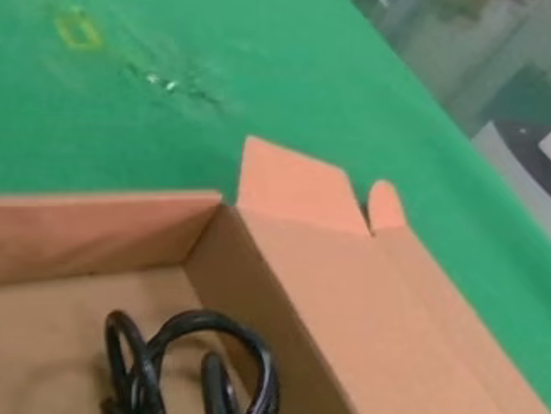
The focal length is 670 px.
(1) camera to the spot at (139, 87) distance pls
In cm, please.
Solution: 46.7 centimeters
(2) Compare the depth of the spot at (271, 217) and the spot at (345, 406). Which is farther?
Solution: the spot at (271, 217)
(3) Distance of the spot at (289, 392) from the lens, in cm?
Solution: 32.1 centimeters
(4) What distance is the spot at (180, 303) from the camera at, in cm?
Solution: 35.1 centimeters
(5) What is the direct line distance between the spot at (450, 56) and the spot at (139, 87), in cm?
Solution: 325.3 centimeters
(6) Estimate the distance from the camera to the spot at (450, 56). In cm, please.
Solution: 347.6 centimeters
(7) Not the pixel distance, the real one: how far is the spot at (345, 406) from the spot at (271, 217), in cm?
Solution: 11.2 centimeters
